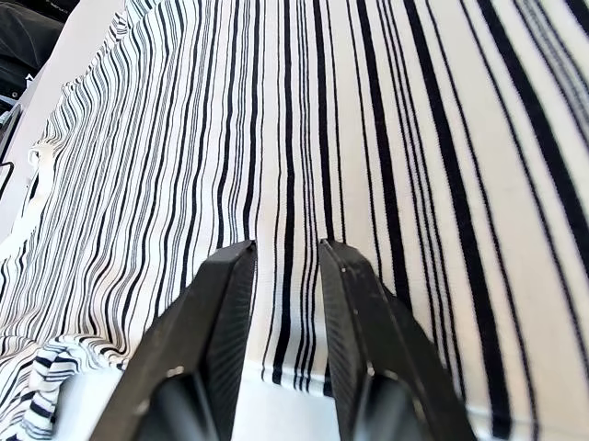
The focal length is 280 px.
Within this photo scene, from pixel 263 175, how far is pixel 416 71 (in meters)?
0.079

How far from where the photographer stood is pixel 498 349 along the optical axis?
72mm

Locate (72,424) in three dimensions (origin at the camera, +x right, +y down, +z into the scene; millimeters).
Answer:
(-139, 116, 170)

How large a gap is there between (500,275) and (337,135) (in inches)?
3.21

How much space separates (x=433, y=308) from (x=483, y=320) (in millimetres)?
13

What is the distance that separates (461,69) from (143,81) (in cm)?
27.2

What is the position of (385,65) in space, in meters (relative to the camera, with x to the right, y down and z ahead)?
(0.038, -0.073, 0.120)

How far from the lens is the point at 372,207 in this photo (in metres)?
0.104

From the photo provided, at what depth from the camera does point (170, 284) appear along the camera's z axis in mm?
157

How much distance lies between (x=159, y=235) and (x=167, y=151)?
6.9 cm

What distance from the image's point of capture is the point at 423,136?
0.100m

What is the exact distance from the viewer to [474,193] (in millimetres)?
86

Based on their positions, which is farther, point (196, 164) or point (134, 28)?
point (134, 28)

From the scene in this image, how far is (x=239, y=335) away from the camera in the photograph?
0.073 metres

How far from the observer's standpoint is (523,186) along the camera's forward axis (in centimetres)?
7.9

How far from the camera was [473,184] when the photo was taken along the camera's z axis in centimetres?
8.7

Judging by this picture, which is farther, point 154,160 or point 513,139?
point 154,160

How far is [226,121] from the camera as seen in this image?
0.176m

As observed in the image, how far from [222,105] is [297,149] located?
0.084 metres

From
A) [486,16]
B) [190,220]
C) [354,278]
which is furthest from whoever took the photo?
[190,220]

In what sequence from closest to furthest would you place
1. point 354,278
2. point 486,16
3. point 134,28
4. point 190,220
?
point 354,278 → point 486,16 → point 190,220 → point 134,28

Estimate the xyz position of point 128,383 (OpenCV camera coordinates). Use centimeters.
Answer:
(-3.2, 2.8, 5.3)

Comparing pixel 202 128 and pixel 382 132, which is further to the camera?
pixel 202 128
